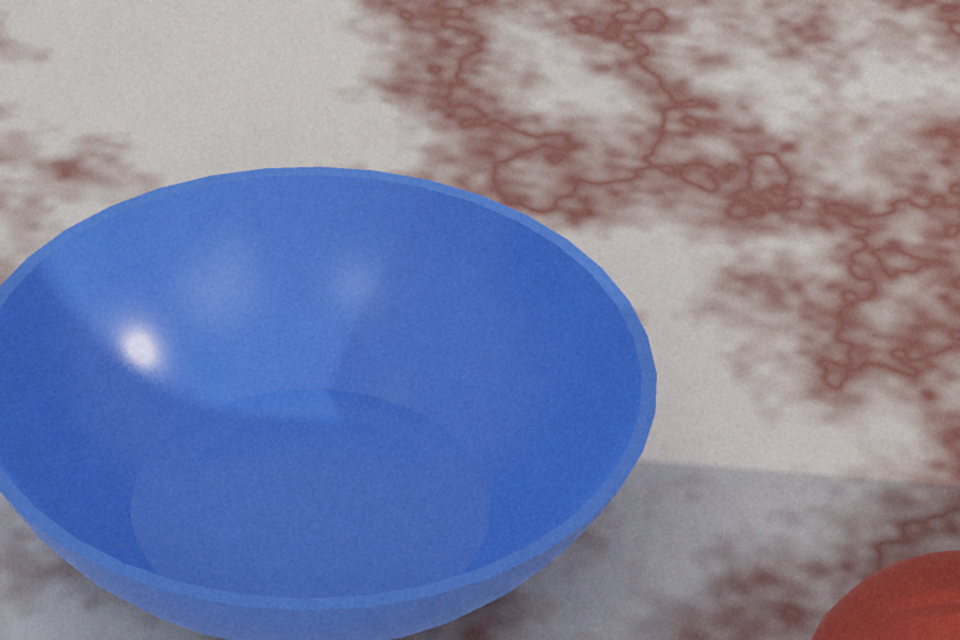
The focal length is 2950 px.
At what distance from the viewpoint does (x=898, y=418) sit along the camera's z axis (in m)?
0.630

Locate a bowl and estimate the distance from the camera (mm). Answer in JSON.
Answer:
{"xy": [315, 401], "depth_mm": 621}

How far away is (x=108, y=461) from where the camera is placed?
0.597 m

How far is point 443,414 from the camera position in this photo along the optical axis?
616mm

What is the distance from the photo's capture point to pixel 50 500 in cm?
57.1

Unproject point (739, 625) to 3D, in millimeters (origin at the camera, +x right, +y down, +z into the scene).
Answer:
(51, 60, 579)

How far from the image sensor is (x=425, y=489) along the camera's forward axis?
60.1 cm

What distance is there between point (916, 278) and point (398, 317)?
0.408ft

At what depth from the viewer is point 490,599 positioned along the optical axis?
1.789 ft

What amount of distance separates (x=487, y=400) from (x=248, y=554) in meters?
0.063

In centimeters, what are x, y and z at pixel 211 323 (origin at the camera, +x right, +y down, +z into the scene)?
(-5.7, 0.1, 62.2)

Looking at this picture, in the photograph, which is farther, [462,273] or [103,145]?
[103,145]

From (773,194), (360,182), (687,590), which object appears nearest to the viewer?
(687,590)

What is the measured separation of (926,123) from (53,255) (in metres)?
0.231

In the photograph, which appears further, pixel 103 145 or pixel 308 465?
pixel 103 145

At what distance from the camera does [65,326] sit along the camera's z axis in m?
0.601

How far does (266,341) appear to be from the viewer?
62.5 centimetres

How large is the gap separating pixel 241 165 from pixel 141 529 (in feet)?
0.434
